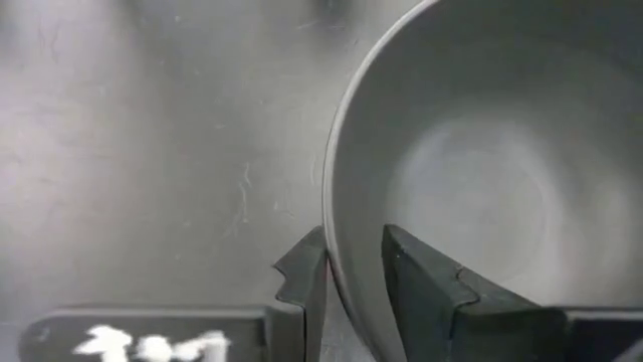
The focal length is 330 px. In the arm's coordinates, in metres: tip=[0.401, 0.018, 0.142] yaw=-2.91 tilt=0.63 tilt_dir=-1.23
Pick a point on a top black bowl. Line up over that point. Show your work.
Top black bowl: at (472, 172)
Spot straight below the gripper: (350, 256)
Gap right in the picture ≈ 0.057 m
Gap up in the picture ≈ 0.035 m
Picture right, in the arm's axes = (cos(yaw), sin(yaw)) = (cos(-2.91), sin(-2.91)) = (-0.973, -0.230)
Picture up, in the arm's axes = (-sin(yaw), cos(yaw)) = (0.230, -0.973)
Move = gap right * picture right + gap up * picture up = 0.057 * (-0.973, -0.230) + 0.035 * (0.230, -0.973) = (-0.047, -0.047) m
New position = tip + move = (0.401, 0.018) + (-0.047, -0.047) = (0.354, -0.029) m
Length of the move = sqrt((-0.047)^2 + (-0.047)^2) = 0.066 m
Lined up to begin with (within 0.02 m)? 0.066 >= 0.02, so no
